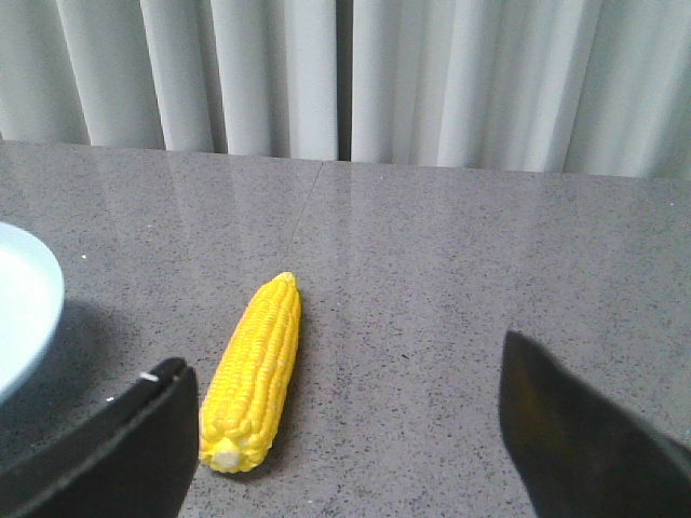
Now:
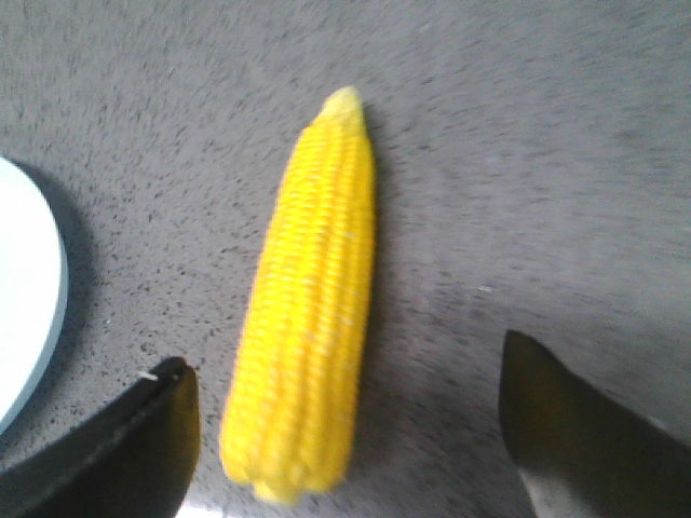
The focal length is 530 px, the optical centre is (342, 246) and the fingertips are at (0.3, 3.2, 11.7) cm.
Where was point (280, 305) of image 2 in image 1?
[241, 349]
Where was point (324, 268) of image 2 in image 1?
[270, 336]
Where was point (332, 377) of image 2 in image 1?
[270, 384]
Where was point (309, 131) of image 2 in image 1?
[265, 285]
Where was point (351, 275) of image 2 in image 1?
[285, 344]
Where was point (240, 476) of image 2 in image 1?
[208, 431]
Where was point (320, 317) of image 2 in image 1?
[265, 356]
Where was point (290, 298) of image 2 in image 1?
[248, 346]
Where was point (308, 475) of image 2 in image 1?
[250, 428]
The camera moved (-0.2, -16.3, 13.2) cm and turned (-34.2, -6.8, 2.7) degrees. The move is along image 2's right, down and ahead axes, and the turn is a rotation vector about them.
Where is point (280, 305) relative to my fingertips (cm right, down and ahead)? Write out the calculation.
Same point in image 1: (241, 349)
Lens distortion: small
Corrected for the turn = (241, 349) rotated by (34.2, 6.8, -2.7) degrees = (300, 23)
Parallax in y = 23 - 305 = -282 px
Pixels from centre = 23 - 246 = -223 px
Depth = (focal length * move down - pixels from centre * move ahead) / parallax = (530 * (-16.3) - (-223) * 13.2) / (-282) = (-8639 - (-2943.6)) / (-282) = -5695.4 / (-282) = 20.2 cm
Right of the camera = (x - centre x) * depth / focal length = (280 - 342) * 20.2 / 530 = -2.4 cm
Down from the camera = (y - centre y) * depth / focal length = (305 - 246) * 20.2 / 530 = 2.2 cm
From the fingertips = (right, down, depth) - fingertips = (-2.4, 2.2, 20.2) - (0.3, 3.2, 11.7) = (-2.7, -1.0, 8.5) cm
Between the fingers? no
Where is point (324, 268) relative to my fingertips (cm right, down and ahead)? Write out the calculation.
Same point in image 1: (270, 336)
Lens distortion: small
Corrected for the turn = (270, 336) rotated by (34.2, 6.8, -2.7) degrees = (329, 6)
Parallax in y = 6 - 268 = -262 px
Pixels from centre = 6 - 246 = -240 px
Depth = (focal length * move down - pixels from centre * move ahead) / parallax = (530 * (-16.3) - (-240) * 13.2) / (-262) = (-8639 - (-3168)) / (-262) = -5471 / (-262) = 20.9 cm
Right of the camera = (x - centre x) * depth / focal length = (324 - 342) * 20.9 / 530 = -0.7 cm
Down from the camera = (y - centre y) * depth / focal length = (268 - 246) * 20.9 / 530 = 0.9 cm
From the fingertips = (right, down, depth) - fingertips = (-0.7, 0.9, 20.9) - (0.3, 3.2, 11.7) = (-1.0, -2.3, 9.2) cm
Between the fingers? no
